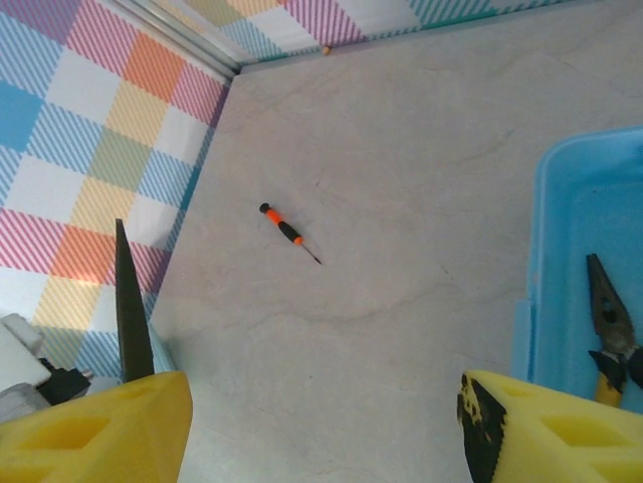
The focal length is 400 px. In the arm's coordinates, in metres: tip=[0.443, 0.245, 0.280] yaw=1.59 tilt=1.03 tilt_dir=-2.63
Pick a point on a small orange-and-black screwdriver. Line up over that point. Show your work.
Small orange-and-black screwdriver: at (288, 231)
Where the gripper would land: (553, 400)
Gap right in the image ≈ -0.256 m
Gap up in the image ≈ 0.207 m
Image right, in the arm's axes = (cos(yaw), sin(yaw)) = (cos(1.59), sin(1.59)) = (-0.019, 1.000)
Image up, in the arm's axes = (-sin(yaw), cos(yaw)) = (-1.000, -0.019)
Move = gap right × image right + gap up × image up = -0.256 × (-0.019, 1.000) + 0.207 × (-1.000, -0.019) = (-0.202, -0.260) m
New position = tip + move = (0.443, 0.245) + (-0.202, -0.260) = (0.241, -0.015) m
Distance to move = √((-0.202)² + (-0.260)²) = 0.329 m
Lined up to begin with (within 0.02 m)? 0.329 ≥ 0.02, so no
